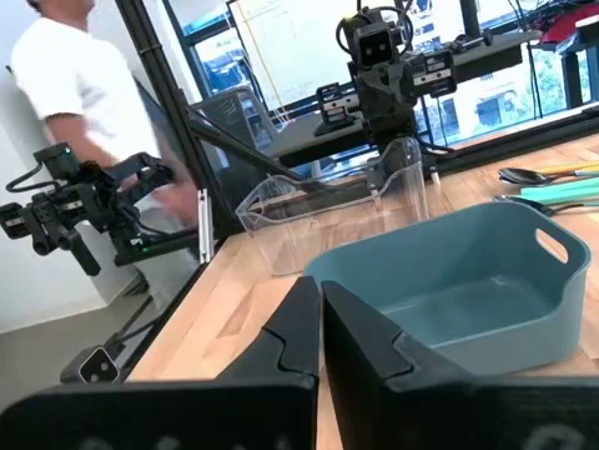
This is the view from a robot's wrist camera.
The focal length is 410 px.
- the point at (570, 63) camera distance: 2255 mm
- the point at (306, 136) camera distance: 1212 mm
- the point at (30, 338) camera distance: 2902 mm
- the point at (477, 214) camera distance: 380 mm
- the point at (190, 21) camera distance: 3327 mm
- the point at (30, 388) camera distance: 2224 mm
